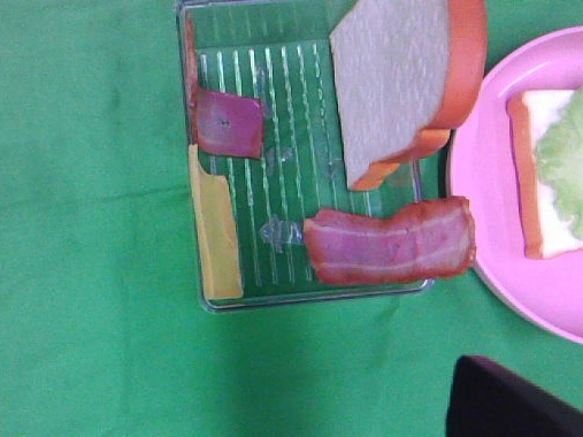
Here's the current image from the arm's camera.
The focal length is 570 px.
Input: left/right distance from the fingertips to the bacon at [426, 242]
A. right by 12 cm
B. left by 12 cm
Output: A
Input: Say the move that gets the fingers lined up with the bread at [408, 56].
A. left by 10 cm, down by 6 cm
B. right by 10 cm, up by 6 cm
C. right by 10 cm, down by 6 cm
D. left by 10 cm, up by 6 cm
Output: B
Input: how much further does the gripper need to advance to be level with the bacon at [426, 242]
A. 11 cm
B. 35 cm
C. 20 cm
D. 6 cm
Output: C
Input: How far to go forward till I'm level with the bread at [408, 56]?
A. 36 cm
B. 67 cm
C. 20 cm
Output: C
